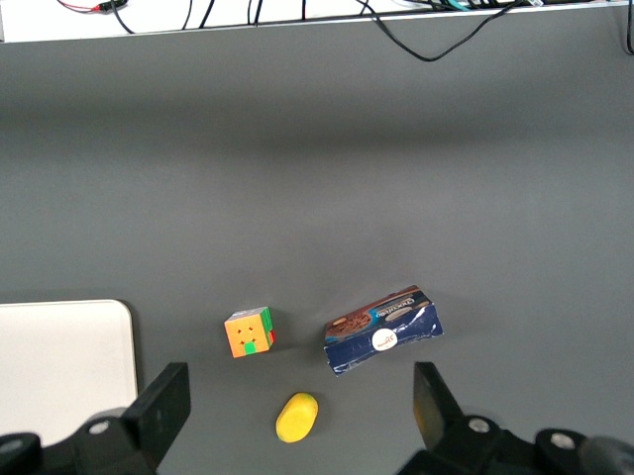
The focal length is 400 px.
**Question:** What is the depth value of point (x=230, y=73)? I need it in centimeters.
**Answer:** 61.4 cm.

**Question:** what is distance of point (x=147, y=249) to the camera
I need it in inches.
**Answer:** 24.9 in.

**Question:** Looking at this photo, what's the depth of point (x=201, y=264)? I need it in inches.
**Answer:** 24.8 in.

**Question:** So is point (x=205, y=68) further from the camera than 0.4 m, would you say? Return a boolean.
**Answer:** True

